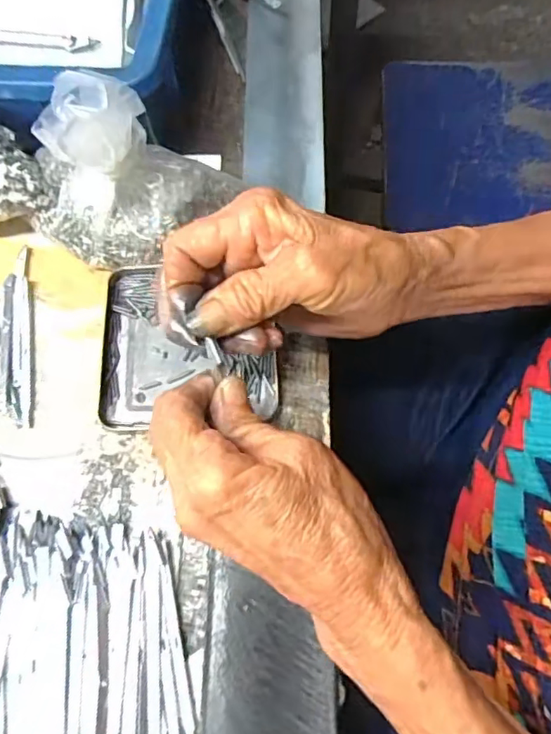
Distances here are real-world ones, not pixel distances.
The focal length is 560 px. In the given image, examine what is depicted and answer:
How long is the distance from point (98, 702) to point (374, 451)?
0.745ft

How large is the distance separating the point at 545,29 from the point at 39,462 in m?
1.443

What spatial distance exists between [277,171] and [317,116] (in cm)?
5.7

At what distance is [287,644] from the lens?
257 mm

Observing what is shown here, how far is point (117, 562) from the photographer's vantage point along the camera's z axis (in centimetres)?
27.4

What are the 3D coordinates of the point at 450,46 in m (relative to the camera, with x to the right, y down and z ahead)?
(0.413, -0.760, 1.269)

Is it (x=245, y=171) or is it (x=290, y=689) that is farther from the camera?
(x=245, y=171)

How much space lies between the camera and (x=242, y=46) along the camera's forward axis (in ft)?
1.316

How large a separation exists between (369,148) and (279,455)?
3.453 ft

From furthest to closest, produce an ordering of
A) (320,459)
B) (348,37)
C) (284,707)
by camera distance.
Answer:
(348,37) > (284,707) > (320,459)

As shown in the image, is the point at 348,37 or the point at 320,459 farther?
the point at 348,37

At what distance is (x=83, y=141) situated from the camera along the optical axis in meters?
0.249

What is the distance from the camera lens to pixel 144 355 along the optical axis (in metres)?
0.320

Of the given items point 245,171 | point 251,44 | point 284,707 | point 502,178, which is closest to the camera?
point 284,707

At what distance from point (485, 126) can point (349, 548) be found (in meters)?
1.017

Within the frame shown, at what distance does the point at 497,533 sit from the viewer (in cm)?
28.6

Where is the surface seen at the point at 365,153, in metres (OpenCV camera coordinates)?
(0.184, -0.436, 1.105)

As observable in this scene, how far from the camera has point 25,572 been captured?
269 mm

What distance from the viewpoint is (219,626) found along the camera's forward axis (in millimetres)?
260

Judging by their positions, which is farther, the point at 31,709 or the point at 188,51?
the point at 188,51

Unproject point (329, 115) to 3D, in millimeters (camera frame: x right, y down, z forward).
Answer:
(124, -573, 1231)

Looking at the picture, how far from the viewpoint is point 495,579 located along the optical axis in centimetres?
28.1

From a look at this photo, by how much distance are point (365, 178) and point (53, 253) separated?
84.6 centimetres
